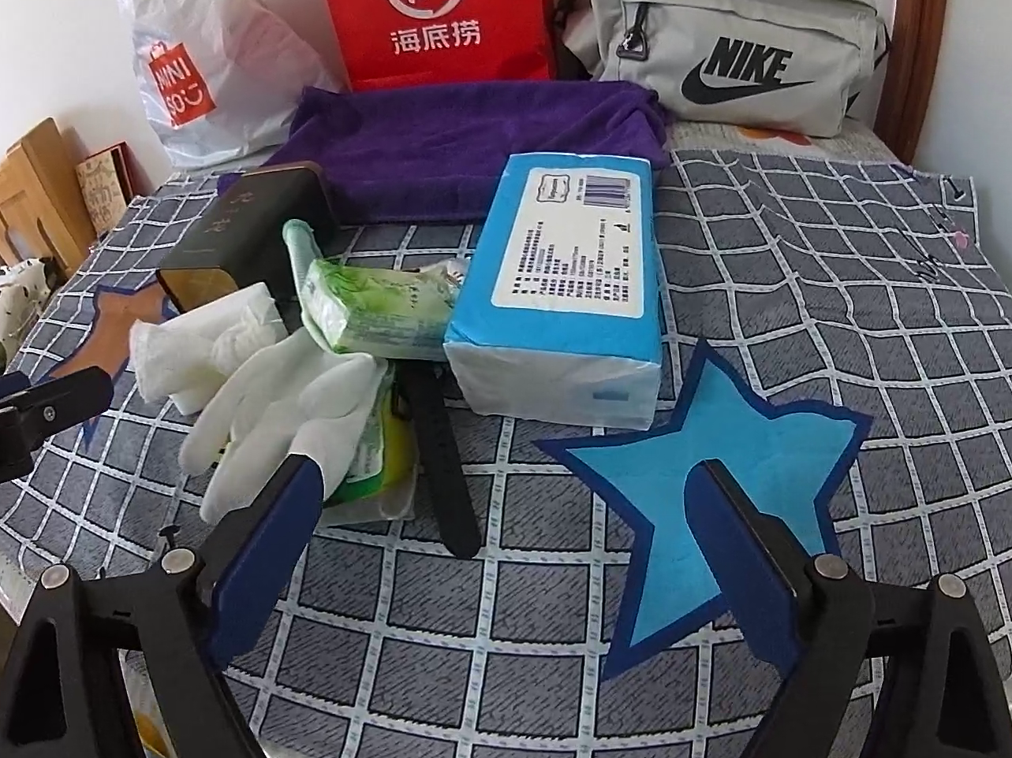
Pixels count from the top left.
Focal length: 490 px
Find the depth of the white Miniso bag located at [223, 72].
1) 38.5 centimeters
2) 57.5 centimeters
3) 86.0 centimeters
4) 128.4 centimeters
1
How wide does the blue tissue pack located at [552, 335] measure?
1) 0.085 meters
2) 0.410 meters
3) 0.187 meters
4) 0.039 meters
1
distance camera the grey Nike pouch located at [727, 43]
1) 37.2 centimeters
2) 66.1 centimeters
1
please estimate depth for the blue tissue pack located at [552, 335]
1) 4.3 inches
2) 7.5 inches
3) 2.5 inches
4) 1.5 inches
2
